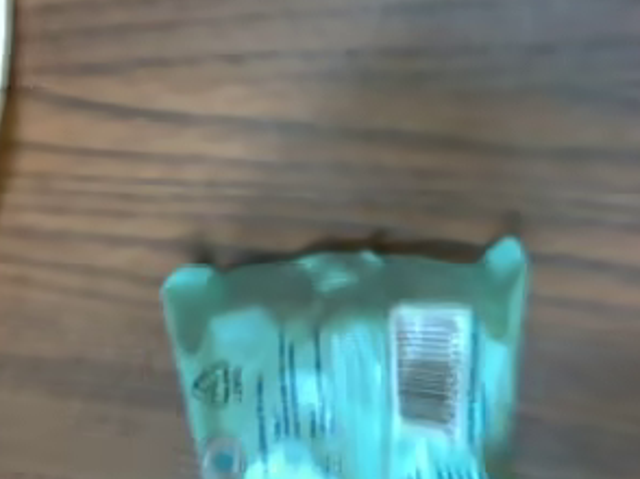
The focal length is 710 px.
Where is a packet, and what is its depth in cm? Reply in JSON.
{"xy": [360, 471], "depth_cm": 15.4}
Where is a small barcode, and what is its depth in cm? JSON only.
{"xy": [427, 364], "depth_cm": 14.8}
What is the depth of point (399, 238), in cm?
16.3
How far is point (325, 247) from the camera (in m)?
0.167
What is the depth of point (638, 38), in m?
0.143
